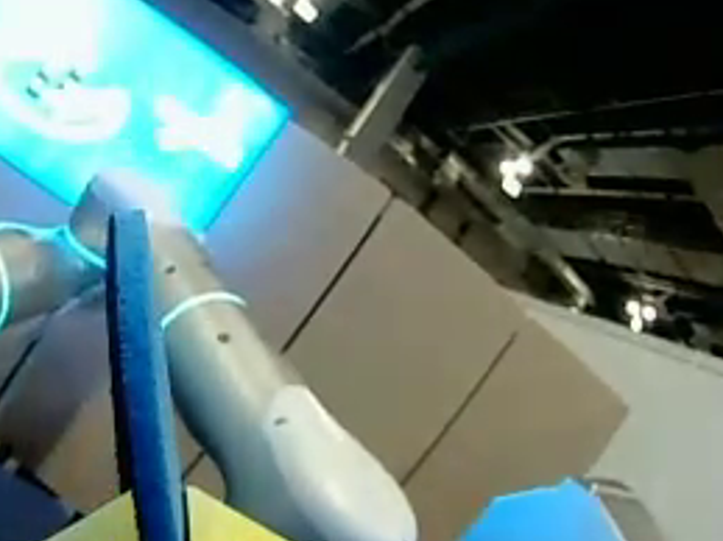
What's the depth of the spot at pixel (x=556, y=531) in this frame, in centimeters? 50.5 cm.
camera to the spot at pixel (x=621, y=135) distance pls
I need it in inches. Somewhere near 237.7 in.
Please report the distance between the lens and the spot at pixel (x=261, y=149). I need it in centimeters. 178.5 cm or so.
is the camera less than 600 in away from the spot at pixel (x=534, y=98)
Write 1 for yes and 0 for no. 1
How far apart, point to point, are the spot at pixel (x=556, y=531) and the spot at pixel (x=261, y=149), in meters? My estimate is 1.506 m.
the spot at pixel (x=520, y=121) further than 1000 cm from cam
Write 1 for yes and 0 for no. 0
